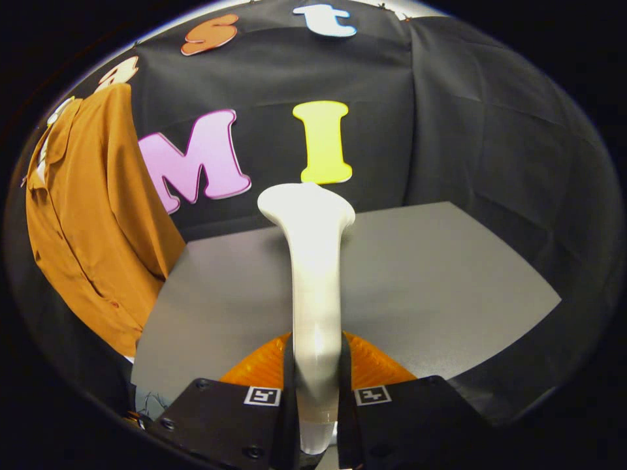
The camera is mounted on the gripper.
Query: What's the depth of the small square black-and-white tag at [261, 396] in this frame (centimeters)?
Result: About 5.7 cm.
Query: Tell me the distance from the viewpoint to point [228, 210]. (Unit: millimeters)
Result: About 648 mm.
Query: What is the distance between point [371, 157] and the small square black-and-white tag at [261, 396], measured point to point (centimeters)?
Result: About 72.0 cm.
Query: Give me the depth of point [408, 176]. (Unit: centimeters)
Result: About 70.9 cm.
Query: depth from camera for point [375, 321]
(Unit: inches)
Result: About 6.8 in.
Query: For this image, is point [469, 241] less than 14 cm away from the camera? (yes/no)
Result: No.
